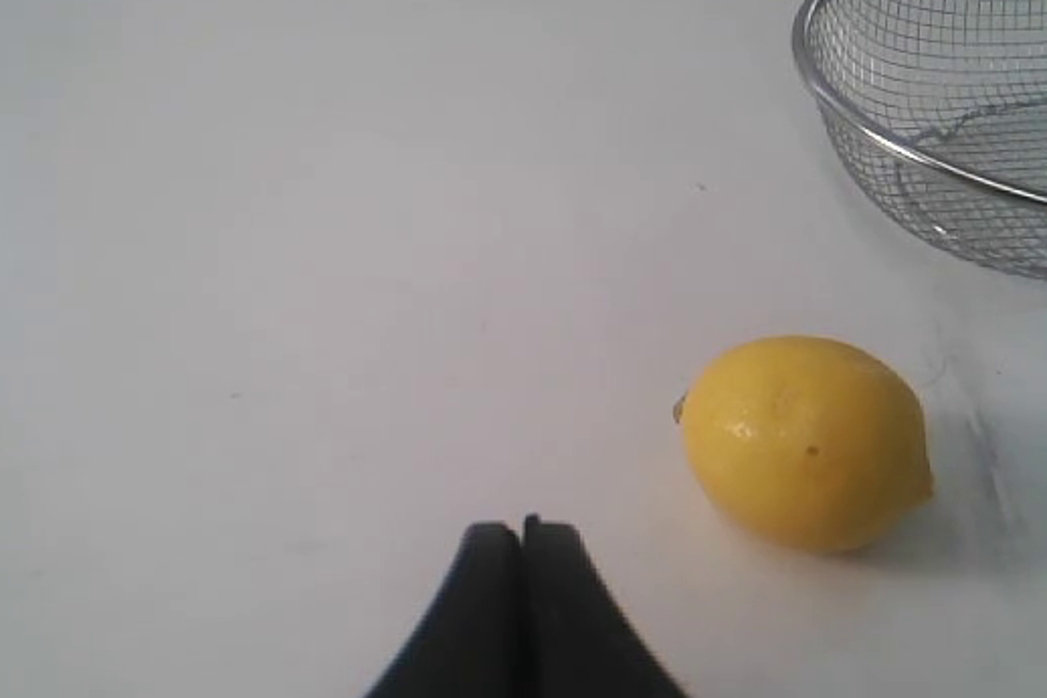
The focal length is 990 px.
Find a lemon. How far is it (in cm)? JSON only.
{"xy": [807, 442], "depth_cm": 23.6}
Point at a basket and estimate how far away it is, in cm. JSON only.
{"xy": [995, 71], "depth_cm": 44.1}
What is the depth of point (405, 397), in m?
0.31
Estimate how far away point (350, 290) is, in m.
0.36
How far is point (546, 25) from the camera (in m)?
0.53
